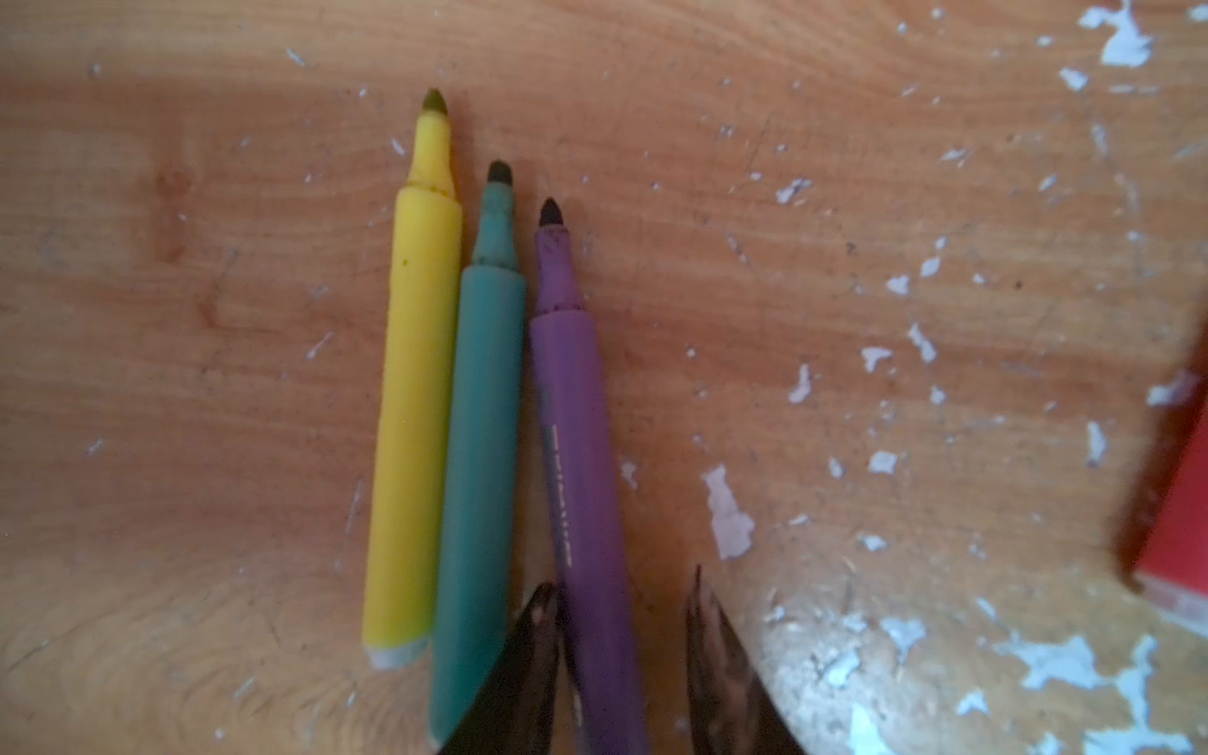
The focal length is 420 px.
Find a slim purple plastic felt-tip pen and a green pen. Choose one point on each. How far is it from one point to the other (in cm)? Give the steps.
Slim purple plastic felt-tip pen: at (598, 615), depth ≈ 8.6 cm
Green pen: at (484, 415), depth ≈ 9.5 cm
Difference in the image plane ≈ 4.5 cm
Depth difference = 9.5 - 8.6 = 0.9 cm
Distance = √(difference in the image plane² + depth difference²) = √(4.5² + 0.9²) = 4.6 cm
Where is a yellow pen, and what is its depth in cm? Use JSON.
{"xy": [425, 258], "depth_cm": 9.7}
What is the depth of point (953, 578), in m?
0.094
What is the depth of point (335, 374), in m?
0.109
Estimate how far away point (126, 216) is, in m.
0.116
